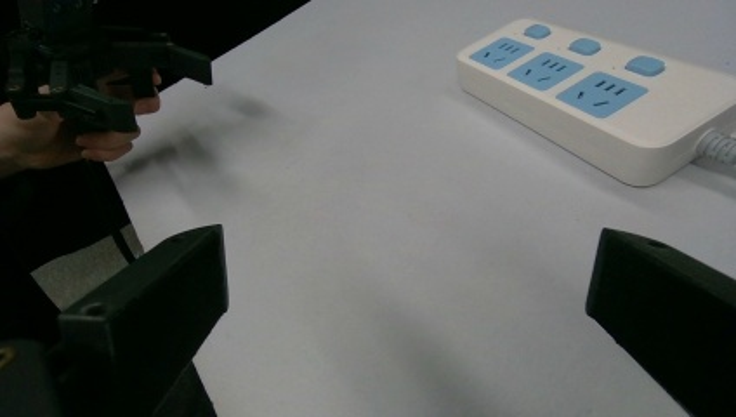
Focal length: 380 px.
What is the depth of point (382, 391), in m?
0.172
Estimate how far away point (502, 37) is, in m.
0.284
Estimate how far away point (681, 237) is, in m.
0.174
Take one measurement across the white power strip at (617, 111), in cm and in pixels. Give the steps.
Actual size ≈ 15.7 cm
Edge pixels: (458, 65), (705, 137)
Size in pixels = √((705 - 458)² + (137 - 65)²) = 257 px
